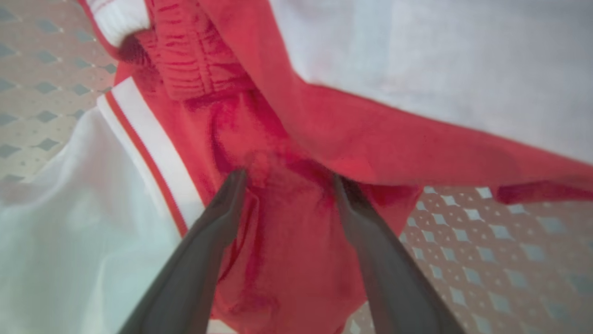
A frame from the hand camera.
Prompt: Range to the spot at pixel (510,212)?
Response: About 8.8 cm.

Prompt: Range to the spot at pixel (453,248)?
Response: About 10.6 cm.

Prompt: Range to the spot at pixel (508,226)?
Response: About 8.8 cm.

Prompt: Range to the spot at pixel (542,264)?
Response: About 7.4 cm.

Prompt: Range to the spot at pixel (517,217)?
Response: About 8.5 cm.

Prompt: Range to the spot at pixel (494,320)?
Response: About 8.1 cm.

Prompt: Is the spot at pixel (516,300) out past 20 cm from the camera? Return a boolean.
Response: False

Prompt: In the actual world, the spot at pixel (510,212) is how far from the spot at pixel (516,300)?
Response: About 3.2 cm.

